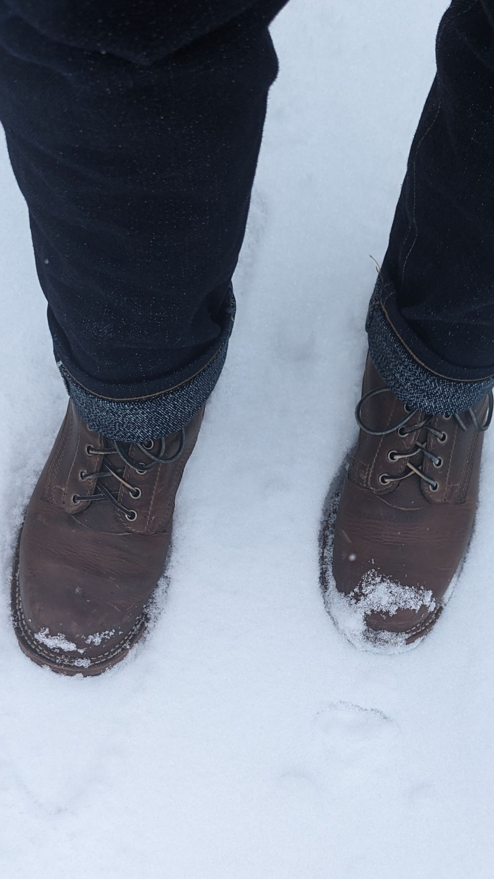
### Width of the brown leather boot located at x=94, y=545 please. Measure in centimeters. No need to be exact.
12 cm

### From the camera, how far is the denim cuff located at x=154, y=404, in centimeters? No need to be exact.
64 cm

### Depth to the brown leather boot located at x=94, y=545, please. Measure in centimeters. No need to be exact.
74 cm

